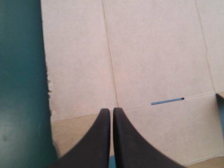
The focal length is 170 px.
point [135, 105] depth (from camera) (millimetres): 289
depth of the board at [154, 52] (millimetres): 307
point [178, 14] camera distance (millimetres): 331
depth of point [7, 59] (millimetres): 261
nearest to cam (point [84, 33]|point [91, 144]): point [91, 144]
